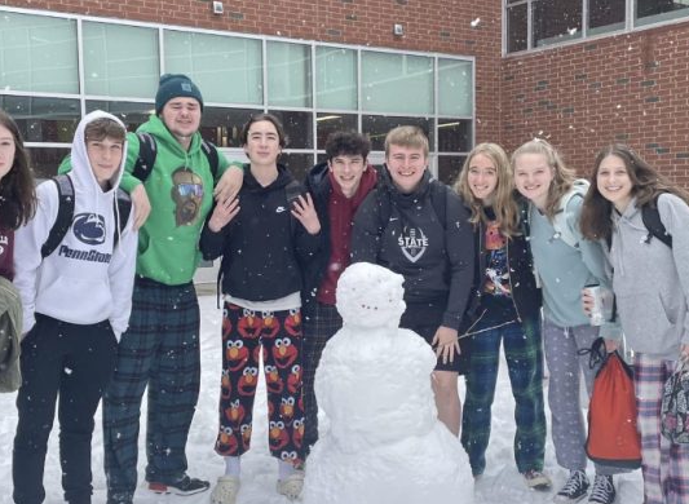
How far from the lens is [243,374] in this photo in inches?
166

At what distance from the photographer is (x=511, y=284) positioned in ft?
13.8

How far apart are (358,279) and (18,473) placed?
1751 millimetres

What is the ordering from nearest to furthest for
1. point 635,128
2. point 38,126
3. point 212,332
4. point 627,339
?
point 627,339 < point 212,332 < point 38,126 < point 635,128

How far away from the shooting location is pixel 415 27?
533 inches

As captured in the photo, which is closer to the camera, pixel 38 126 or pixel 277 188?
pixel 277 188

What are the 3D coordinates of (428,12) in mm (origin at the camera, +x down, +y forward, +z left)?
(-4069, 13669, -1414)

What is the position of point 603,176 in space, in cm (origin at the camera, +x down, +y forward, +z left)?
(-34, 368, -117)

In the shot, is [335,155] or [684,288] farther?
[335,155]

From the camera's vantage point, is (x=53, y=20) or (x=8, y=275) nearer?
(x=8, y=275)

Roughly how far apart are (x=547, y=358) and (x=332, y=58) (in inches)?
371

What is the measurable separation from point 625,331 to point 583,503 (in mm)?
1032

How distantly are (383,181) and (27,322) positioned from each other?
191cm

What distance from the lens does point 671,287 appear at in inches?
139

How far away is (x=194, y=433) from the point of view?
5.32 m

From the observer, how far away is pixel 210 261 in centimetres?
427

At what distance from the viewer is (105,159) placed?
3.50m

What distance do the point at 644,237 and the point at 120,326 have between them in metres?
2.40

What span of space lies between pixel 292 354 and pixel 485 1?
38.2ft

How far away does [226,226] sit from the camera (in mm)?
4154

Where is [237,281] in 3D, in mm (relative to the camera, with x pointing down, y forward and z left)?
(155, 4154, 570)

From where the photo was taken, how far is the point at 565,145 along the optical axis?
45.9ft

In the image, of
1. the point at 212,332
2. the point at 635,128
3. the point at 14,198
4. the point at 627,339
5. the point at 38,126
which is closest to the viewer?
the point at 14,198
